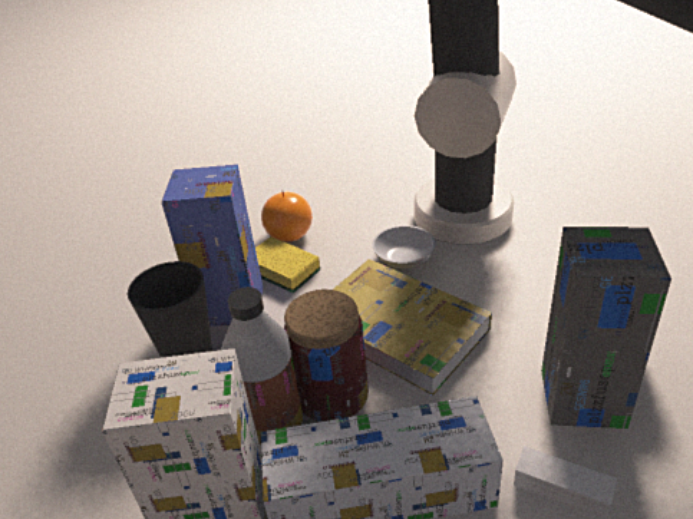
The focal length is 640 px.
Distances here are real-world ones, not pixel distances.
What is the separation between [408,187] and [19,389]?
619mm

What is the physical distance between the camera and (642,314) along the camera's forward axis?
0.546m

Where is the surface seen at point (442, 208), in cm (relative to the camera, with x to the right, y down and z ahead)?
(13.6, -7.2, 90.5)

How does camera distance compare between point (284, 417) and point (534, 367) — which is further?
point (534, 367)

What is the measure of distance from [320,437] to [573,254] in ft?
0.894

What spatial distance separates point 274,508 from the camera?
53.3 centimetres

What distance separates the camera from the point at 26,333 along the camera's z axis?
81.7 centimetres

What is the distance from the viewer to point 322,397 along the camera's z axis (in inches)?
25.19

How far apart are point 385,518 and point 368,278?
31.4 cm

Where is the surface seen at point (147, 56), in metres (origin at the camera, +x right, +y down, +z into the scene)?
(-0.514, -0.523, 1.620)

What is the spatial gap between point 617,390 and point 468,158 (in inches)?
14.09

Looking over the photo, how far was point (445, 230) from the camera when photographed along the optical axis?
2.895ft

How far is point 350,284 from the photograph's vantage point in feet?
2.627

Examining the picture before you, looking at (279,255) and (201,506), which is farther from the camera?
(279,255)

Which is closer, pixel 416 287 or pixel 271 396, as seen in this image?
pixel 271 396

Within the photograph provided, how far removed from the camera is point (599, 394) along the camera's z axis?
61.2 cm

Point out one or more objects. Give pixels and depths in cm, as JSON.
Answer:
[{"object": "bowl", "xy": [403, 245], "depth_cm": 89.4}, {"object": "sponge", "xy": [286, 264], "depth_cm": 84.9}, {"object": "block", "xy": [566, 482], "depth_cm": 57.1}, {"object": "box", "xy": [213, 232], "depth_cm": 71.1}]

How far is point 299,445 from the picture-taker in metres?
0.566
